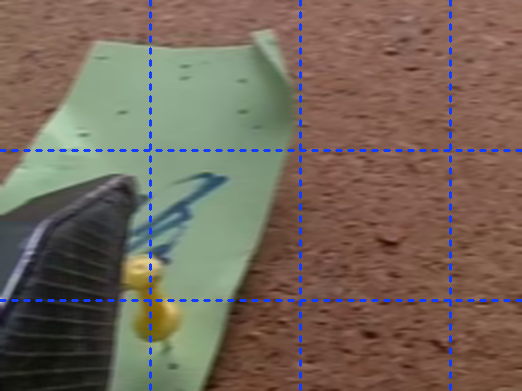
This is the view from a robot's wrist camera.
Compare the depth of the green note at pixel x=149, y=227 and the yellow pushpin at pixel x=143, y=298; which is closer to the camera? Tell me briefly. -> The yellow pushpin sits closer.
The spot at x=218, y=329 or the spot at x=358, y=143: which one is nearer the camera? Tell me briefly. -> The spot at x=218, y=329 is nearer the lens.
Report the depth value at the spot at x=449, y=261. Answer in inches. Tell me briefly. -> Close to 5.3 inches.
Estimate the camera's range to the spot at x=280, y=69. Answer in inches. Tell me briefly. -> Estimated at 6.2 inches.
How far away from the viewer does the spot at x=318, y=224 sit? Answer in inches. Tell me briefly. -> Depth: 5.6 inches.
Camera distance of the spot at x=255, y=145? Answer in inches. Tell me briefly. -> Close to 5.9 inches.
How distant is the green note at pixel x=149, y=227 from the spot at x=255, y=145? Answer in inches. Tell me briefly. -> Looks like 1.1 inches.
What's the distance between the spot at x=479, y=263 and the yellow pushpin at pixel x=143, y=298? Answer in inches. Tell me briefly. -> My estimate is 2.4 inches.
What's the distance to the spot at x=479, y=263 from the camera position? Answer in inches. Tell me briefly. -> 5.3 inches, roughly.
